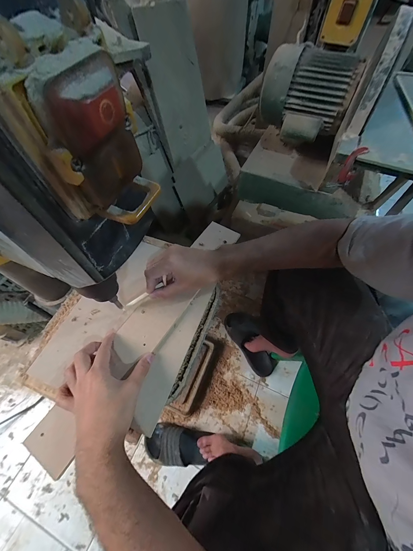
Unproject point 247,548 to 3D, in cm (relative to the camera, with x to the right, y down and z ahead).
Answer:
(4.9, 32.7, 26.9)

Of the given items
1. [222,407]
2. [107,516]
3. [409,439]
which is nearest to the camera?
[107,516]

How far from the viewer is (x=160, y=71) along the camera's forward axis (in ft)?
2.75

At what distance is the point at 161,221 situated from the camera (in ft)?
3.49

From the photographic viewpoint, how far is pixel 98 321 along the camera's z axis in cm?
37.5

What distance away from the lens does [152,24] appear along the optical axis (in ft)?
2.51

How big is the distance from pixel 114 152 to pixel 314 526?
1.508 feet

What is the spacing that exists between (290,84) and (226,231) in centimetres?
45.1

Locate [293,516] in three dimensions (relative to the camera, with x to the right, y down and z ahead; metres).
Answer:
(0.116, 0.320, 0.299)

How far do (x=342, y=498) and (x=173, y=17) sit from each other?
1.31 meters

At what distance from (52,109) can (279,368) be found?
0.93 metres

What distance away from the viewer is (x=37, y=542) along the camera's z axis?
24.95 inches

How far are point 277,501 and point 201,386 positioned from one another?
1.670 ft

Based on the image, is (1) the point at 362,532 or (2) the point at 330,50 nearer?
(1) the point at 362,532

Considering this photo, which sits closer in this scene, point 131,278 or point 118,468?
point 118,468

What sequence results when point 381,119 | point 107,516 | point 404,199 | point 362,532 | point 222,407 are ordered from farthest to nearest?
point 222,407, point 404,199, point 381,119, point 362,532, point 107,516

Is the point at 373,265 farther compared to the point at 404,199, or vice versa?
the point at 404,199

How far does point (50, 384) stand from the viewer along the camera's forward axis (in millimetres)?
328

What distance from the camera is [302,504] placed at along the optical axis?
12.16 inches

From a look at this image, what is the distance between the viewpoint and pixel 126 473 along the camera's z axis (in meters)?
0.23

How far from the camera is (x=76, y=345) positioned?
0.36m

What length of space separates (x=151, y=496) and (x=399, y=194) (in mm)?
895

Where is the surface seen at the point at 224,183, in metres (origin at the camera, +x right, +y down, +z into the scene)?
(0.098, -0.508, 1.239)
